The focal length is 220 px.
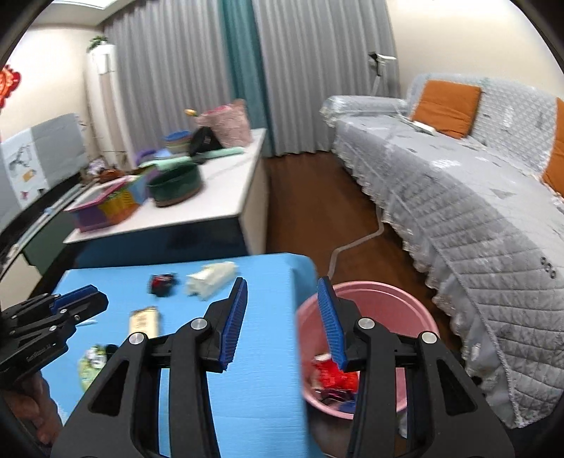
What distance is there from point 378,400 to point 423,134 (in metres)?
1.203

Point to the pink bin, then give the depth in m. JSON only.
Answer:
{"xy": [374, 289], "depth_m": 0.371}

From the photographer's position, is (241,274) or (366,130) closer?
(241,274)

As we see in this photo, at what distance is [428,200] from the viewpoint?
0.544 meters

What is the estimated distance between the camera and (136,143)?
1.900 meters

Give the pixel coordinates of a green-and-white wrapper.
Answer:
(91, 363)

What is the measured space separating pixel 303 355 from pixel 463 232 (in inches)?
18.68

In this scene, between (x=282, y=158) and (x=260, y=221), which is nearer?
(x=260, y=221)

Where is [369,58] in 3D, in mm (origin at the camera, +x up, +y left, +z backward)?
(1707, -870, -1500)

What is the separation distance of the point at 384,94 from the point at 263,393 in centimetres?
236.5

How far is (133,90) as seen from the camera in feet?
5.139

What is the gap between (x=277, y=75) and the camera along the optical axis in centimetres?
168.8

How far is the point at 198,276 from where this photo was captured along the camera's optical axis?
13.64 inches

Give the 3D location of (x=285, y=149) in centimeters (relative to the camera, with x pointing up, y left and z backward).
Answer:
(85.2, -3.5, -214.4)

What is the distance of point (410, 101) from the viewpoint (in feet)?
4.299

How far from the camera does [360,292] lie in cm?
37.9

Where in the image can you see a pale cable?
[353,244]

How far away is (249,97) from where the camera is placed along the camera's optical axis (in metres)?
1.748

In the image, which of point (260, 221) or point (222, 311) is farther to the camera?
point (260, 221)

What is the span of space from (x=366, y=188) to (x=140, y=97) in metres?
2.390
